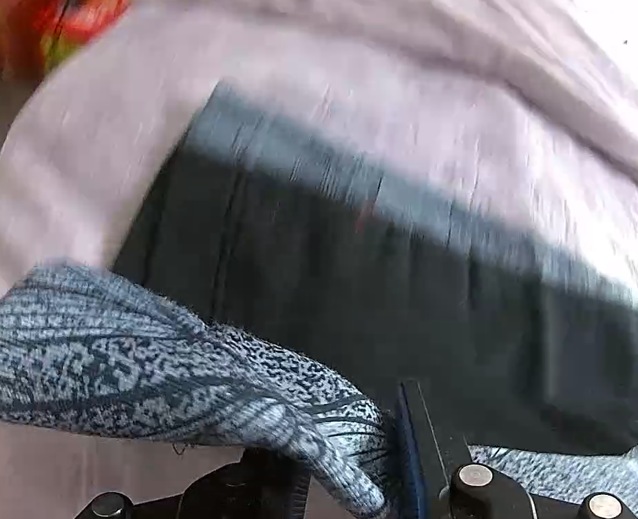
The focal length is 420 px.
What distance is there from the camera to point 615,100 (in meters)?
0.588

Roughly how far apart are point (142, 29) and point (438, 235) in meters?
0.332

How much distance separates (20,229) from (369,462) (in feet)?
0.845

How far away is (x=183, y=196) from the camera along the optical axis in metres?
0.255

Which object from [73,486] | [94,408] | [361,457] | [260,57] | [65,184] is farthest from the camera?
[260,57]

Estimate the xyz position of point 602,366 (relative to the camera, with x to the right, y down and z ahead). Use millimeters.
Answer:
(265, 98, 326)

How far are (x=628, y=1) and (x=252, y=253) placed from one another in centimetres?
184.1

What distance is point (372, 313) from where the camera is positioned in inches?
10.85

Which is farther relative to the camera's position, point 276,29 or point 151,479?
point 276,29

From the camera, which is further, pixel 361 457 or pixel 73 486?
pixel 73 486

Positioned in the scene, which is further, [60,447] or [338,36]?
[338,36]

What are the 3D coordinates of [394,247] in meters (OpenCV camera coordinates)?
(0.054, -0.009, 0.302)

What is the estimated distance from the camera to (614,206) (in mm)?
453

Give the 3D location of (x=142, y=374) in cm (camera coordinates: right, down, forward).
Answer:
(-3.5, 2.2, 7.6)

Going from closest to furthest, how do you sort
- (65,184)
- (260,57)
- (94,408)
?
(94,408)
(65,184)
(260,57)

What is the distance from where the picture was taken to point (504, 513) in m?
0.060

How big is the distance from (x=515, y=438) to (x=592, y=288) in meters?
0.188

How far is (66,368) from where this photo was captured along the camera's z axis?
0.241 ft

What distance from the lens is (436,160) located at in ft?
1.189

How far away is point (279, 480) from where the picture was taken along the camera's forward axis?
78 mm

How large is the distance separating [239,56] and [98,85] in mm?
127

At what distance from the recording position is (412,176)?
34.5cm

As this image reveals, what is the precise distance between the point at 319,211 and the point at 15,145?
9.51 inches
